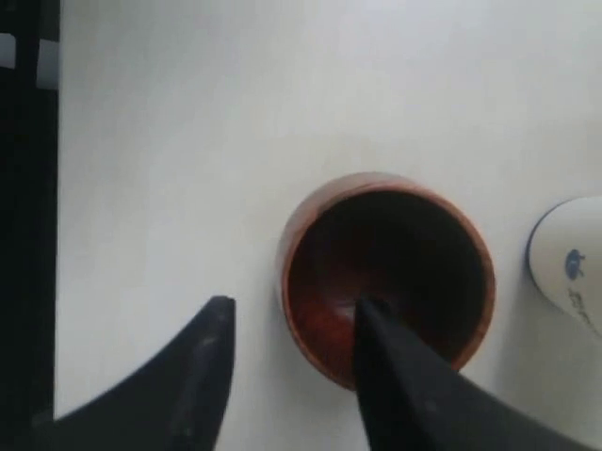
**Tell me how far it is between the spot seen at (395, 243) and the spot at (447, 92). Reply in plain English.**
Measured point to point, the spot seen at (395, 243) and the spot at (447, 92) are 7.5 centimetres apart.

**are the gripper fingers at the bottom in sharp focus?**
no, they look dark and blurry.

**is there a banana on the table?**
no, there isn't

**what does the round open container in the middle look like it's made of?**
it looks like ceramic or clay, but it's hard to be certain.

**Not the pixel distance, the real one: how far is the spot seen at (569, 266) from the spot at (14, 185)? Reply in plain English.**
A string stretched from the spot seen at (569, 266) to the spot at (14, 185) would measure 25.4 centimetres.

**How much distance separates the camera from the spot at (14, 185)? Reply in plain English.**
Seen from the camera, the spot at (14, 185) lies at a depth of 23.5 centimetres.

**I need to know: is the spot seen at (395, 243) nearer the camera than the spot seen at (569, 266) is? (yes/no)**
No

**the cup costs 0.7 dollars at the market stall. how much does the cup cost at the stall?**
0.7 dollars

